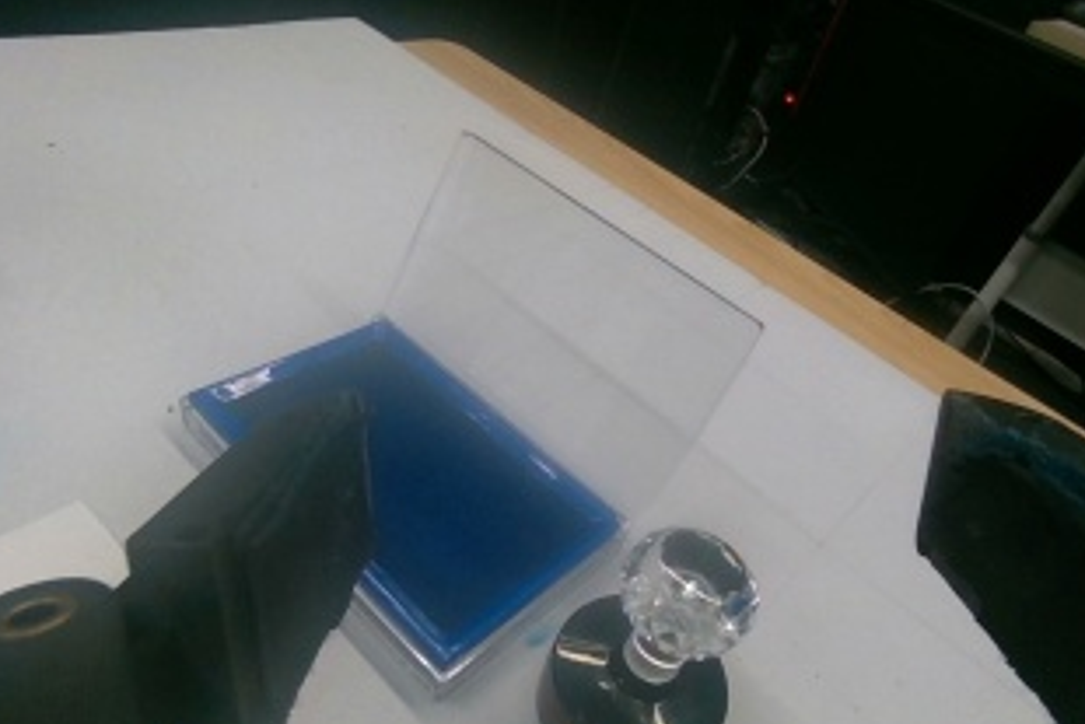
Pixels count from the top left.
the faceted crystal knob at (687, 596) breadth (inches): 1.2
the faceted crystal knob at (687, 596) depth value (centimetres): 17.9
